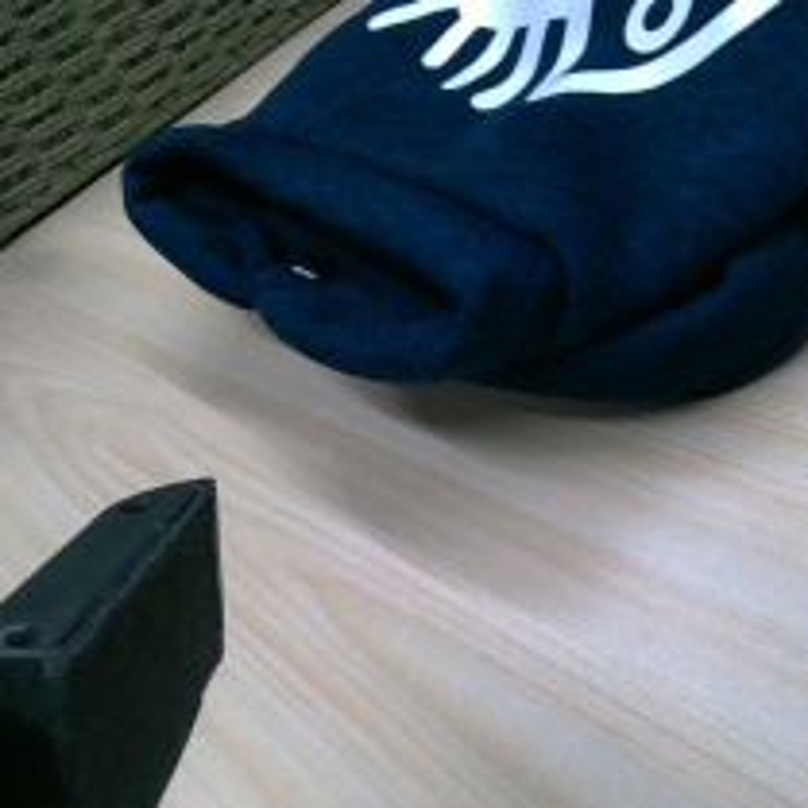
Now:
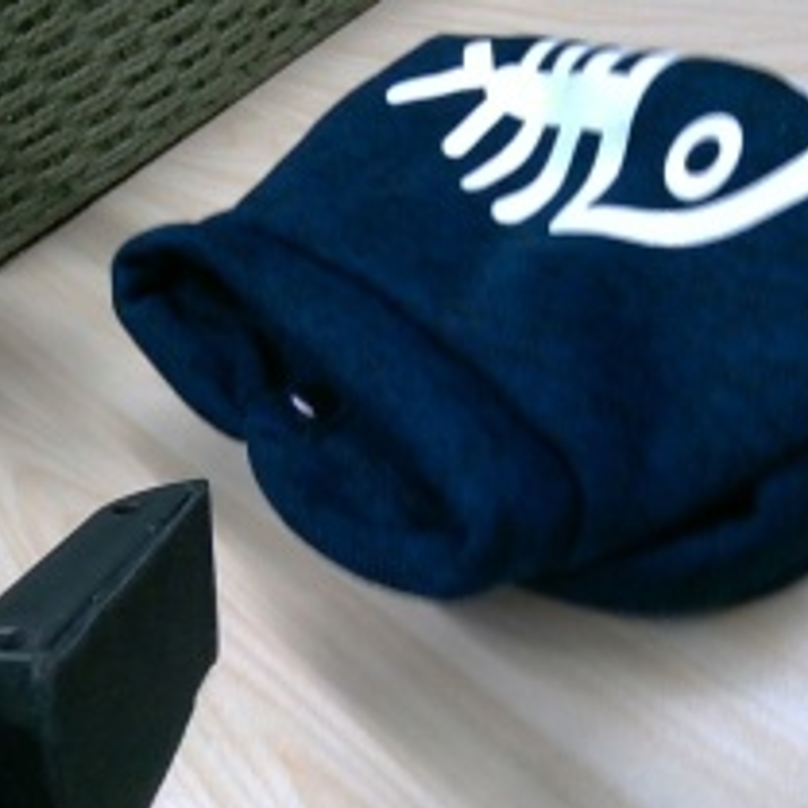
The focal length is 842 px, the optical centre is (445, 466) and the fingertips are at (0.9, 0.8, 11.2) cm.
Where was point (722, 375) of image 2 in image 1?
[688, 177]
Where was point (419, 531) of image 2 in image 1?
[417, 319]
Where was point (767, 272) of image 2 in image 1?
[722, 91]
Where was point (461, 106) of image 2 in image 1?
[438, 25]
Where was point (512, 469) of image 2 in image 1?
[499, 249]
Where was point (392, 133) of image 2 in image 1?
[375, 54]
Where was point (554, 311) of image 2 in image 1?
[531, 141]
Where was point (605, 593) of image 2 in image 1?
[593, 373]
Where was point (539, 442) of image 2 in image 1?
[522, 236]
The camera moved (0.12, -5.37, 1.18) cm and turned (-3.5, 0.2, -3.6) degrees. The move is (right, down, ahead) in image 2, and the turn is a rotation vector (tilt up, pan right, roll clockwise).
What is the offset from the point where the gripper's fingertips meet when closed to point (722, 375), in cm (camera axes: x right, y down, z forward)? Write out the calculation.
Match in image 1: (688, 177)
Lens distortion: small
Corrected for the turn = (688, 177) rotated by (3.5, -0.2, 3.6) degrees = (710, 135)
Parallax in y = 135 − 375 = -240 px
Pixels from centre = 135 − 466 = -331 px
Depth = (focal length × move down − pixels from centre × move ahead) / parallax = (842 × (-5.37) − (-331) × 1.18) / (-240) = (-4521.54 − (-390.58)) / (-240) = -4130.96 / (-240) = 17.2 cm
Right of the camera = (x − centre x) × depth / focal length = (722 − 445) × 17.2 / 842 = 5.7 cm
Down from the camera = (y − centre y) × depth / focal length = (375 − 466) × 17.2 / 842 = -1.9 cm
From the fingertips = (right, down, depth) − fingertips = (5.7, -1.9, 17.2) − (0.9, 0.8, 11.2) = (4.8, -2.7, 6.0) cm
Between the fingers? no
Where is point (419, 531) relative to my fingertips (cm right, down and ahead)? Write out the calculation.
Match in image 1: (417, 319)
Lens distortion: small
Corrected for the turn = (417, 319) rotated by (3.5, -0.2, 3.6) degrees = (425, 264)
Parallax in y = 264 − 531 = -267 px
Pixels from centre = 264 − 466 = -202 px
Depth = (focal length × move down − pixels from centre × move ahead) / parallax = (842 × (-5.37) − (-202) × 1.18) / (-267) = (-4521.54 − (-238.36)) / (-267) = -4283.18 / (-267) = 16.0 cm
Right of the camera = (x − centre x) × depth / focal length = (419 − 445) × 16.0 / 842 = -0.5 cm
Down from the camera = (y − centre y) × depth / focal length = (531 − 466) × 16.0 / 842 = 1.2 cm
From the fingertips = (right, down, depth) − fingertips = (-0.5, 1.2, 16.0) − (0.9, 0.8, 11.2) = (-1.4, 0.4, 4.8) cm
Between the fingers? no
